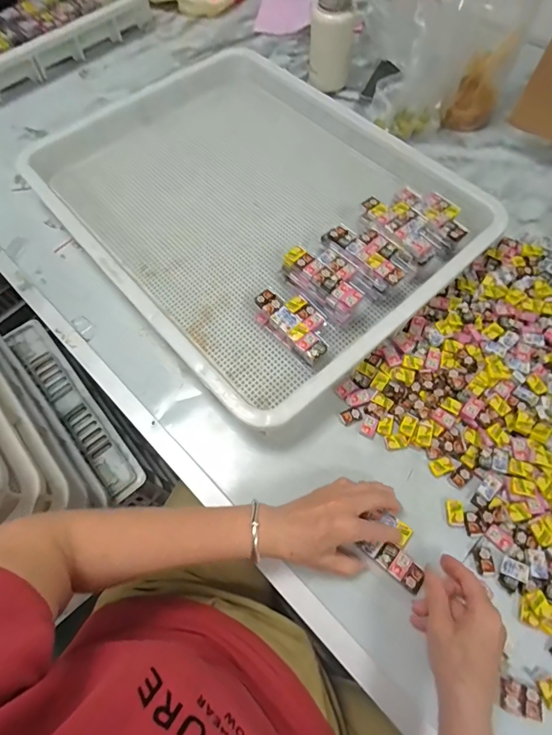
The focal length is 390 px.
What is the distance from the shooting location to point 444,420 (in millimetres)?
483

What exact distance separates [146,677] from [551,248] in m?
0.73

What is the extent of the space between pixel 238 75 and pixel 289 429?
0.68 m

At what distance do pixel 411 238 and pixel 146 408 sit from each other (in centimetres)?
42.1

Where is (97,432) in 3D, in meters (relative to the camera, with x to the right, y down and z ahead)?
(-0.337, 0.122, 0.743)

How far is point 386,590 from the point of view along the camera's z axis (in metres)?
0.41

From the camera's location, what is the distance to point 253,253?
23.49 inches

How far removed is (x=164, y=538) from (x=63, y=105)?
89.9 centimetres

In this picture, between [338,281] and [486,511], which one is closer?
[486,511]

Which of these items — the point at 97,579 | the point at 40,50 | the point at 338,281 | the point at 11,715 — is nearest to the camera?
the point at 11,715

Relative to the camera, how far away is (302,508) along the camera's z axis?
0.40 metres

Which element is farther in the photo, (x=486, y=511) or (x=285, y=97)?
(x=285, y=97)

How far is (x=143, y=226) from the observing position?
0.62m

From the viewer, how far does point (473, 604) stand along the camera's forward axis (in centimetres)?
35.7

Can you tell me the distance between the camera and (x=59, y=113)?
0.80 m

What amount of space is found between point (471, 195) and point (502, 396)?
29.8cm

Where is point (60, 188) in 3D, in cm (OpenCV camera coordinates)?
(-35.9, -29.9, 65.4)

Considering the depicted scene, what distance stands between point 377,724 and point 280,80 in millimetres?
984

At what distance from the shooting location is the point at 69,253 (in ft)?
2.08

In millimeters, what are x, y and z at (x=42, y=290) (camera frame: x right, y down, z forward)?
(-357, -118, 600)

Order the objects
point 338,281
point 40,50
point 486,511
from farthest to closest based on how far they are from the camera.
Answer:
point 40,50 → point 338,281 → point 486,511

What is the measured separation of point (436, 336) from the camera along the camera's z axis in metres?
0.54

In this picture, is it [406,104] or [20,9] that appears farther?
[20,9]
